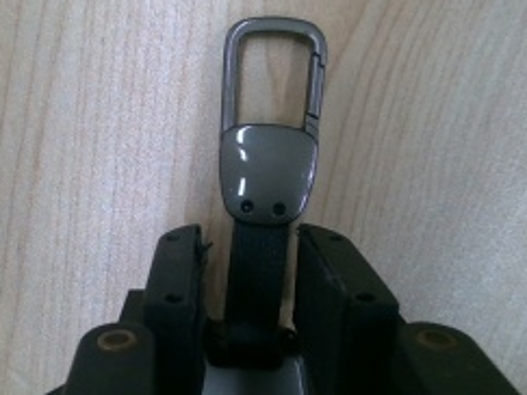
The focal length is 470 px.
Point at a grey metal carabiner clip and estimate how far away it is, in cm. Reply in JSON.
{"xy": [267, 150], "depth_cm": 8.6}
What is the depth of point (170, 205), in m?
0.11
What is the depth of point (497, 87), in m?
0.10
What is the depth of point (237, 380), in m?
0.09
